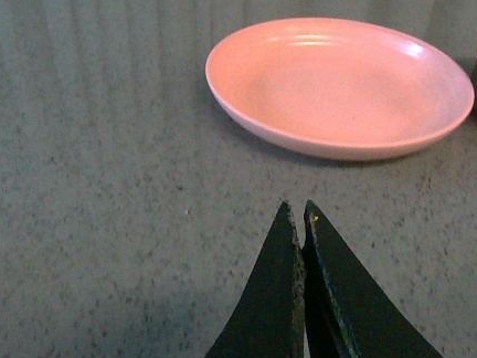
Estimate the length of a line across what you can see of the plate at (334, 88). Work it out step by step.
Actual size ≈ 18.0 cm
Edges: (205, 74), (471, 103)
Size in the image = √((471 − 205)² + (103 − 74)²) = 268 px
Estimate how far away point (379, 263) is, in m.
0.215
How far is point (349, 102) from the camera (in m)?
0.333
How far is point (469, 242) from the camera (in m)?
0.228
